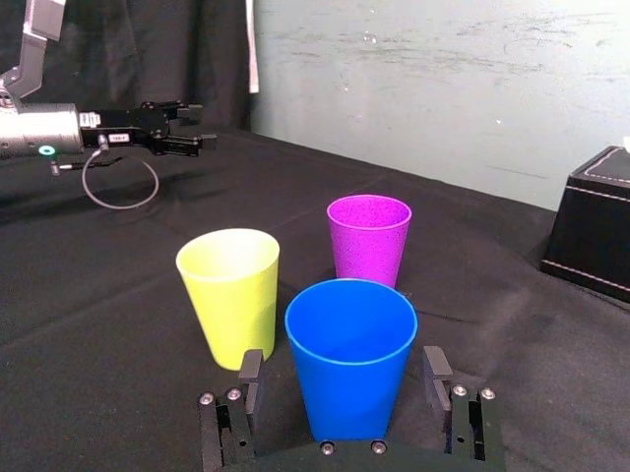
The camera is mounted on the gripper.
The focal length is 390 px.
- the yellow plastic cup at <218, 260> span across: 5.5 cm
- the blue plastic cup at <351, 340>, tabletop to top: 8.4 cm
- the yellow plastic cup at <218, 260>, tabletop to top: 8.2 cm
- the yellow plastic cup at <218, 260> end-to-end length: 9.3 cm
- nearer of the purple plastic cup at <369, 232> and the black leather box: the purple plastic cup
